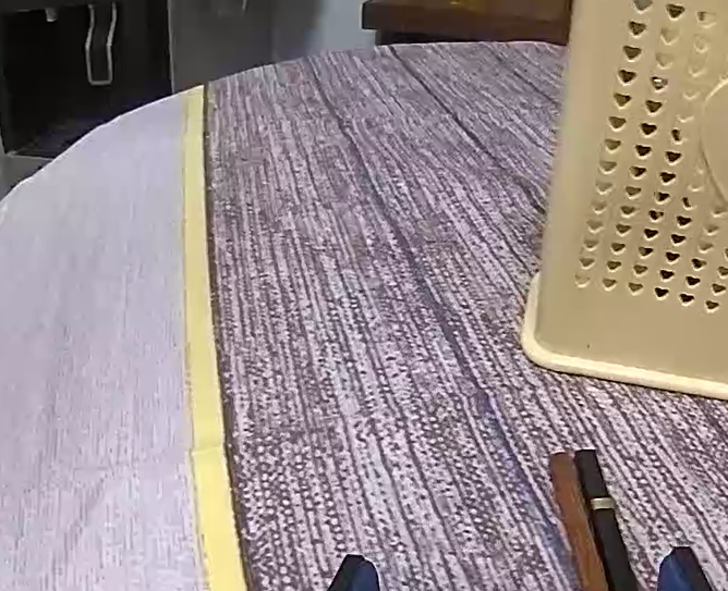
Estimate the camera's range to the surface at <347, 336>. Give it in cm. 24.7 cm
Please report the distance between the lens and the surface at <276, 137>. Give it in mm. 388 mm
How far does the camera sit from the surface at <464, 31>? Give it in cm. 77.3 cm
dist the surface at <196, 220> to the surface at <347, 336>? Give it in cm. 11.4 cm
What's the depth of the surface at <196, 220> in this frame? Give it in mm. 315 mm
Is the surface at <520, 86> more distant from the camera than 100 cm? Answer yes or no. no
